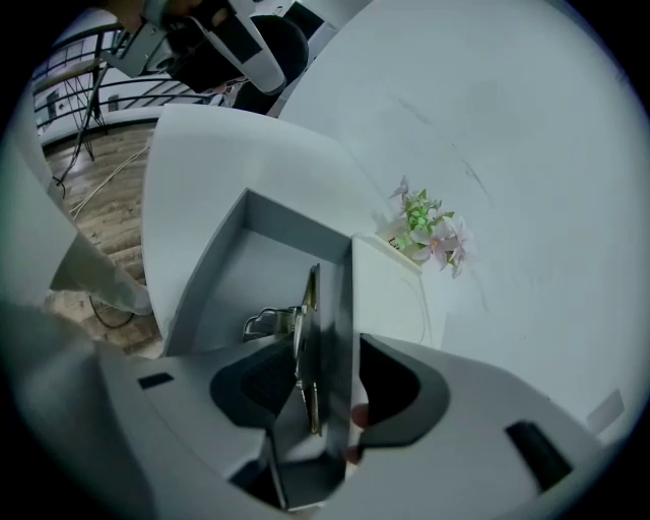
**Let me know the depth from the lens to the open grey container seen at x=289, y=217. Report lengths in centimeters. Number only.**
14.8

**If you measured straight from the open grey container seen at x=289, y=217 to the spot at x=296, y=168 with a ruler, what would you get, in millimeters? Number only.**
209

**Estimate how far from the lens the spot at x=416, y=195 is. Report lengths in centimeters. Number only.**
30.5

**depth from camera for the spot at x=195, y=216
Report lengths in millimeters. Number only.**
139

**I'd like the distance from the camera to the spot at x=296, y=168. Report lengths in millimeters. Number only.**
290

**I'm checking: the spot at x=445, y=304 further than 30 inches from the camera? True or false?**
false

